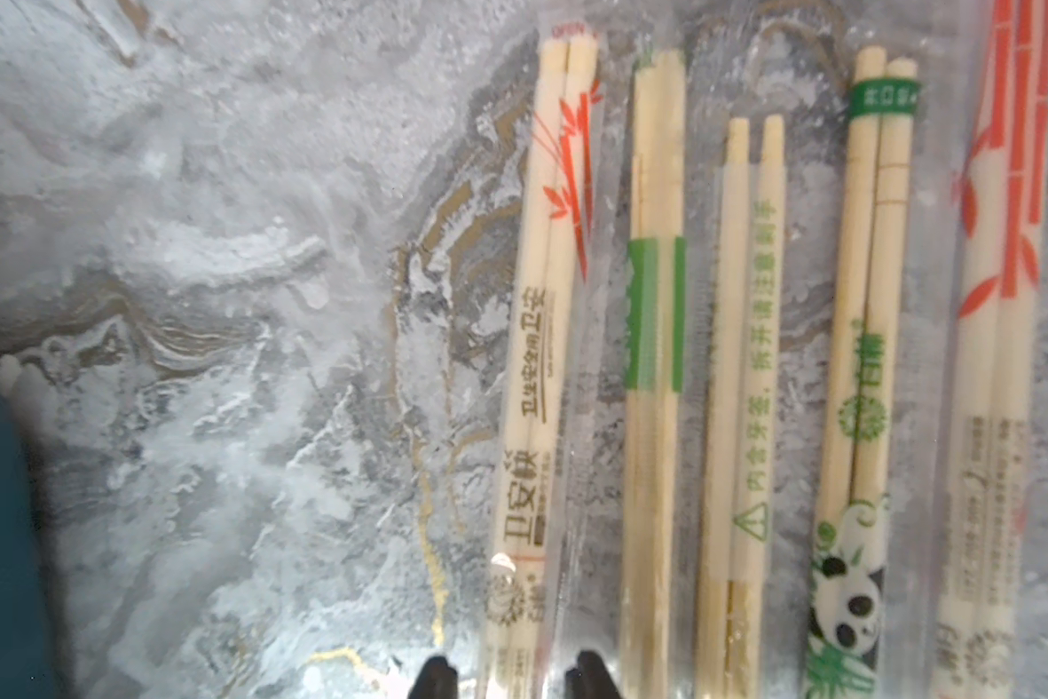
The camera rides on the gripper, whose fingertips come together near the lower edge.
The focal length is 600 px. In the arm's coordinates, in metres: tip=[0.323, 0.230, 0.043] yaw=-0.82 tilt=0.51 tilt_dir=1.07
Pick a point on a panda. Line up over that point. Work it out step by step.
Panda: pixel (845, 589)
Spot straight below the gripper: (546, 620)
Offset right in the image ≈ 0.058 m
Offset up in the image ≈ 0.009 m
Image right, in the arm's axes = (cos(yaw), sin(yaw)) = (cos(-0.82), sin(-0.82)) = (0.682, -0.731)
Image up, in the arm's axes = (-sin(yaw), cos(yaw)) = (0.731, 0.682)
Move = offset right × image right + offset up × image up = 0.058 × (0.682, -0.731) + 0.009 × (0.731, 0.682) = (0.046, -0.036) m
Goal = tip + move = (0.323, 0.230) + (0.046, -0.036) = (0.369, 0.194) m
Distance to move = √(0.046² + (-0.036)²) = 0.058 m
Already lined up (within 0.02 m)? 0.058 ≥ 0.02, so no
